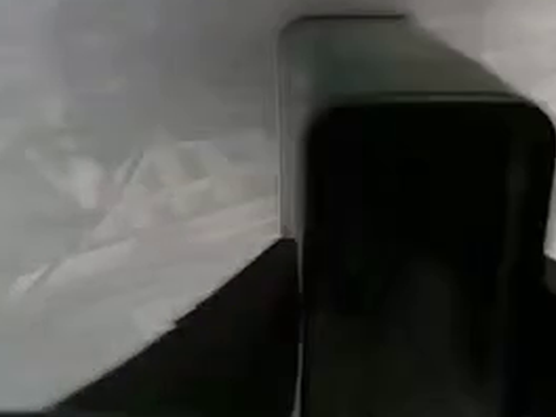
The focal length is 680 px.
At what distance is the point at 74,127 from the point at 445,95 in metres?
0.103

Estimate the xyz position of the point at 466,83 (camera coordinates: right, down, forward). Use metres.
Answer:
(0.025, -0.016, 0.087)

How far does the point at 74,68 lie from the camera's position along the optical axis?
154 mm

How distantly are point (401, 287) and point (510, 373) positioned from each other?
0.066 feet

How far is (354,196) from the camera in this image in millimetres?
85

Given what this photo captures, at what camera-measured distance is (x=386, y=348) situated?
9.1 centimetres

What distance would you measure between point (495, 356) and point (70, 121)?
0.358 ft

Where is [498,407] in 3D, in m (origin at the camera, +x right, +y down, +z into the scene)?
(0.030, 0.027, 0.094)

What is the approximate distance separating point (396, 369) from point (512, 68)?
0.312ft

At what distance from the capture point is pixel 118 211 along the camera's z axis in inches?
6.60

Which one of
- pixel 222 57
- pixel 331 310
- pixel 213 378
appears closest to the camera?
pixel 213 378

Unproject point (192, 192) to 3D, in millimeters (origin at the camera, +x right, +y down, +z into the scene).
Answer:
(-20, -4, 167)

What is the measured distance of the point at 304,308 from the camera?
9.2 cm

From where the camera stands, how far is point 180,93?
157mm

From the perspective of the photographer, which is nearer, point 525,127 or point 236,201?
point 525,127

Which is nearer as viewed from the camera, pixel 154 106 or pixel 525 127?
pixel 525 127

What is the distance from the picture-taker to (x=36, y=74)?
0.506 feet

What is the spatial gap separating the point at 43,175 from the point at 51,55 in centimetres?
2.8

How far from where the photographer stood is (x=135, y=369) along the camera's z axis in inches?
2.67

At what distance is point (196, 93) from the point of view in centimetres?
15.7

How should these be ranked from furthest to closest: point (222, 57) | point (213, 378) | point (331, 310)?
point (222, 57), point (331, 310), point (213, 378)
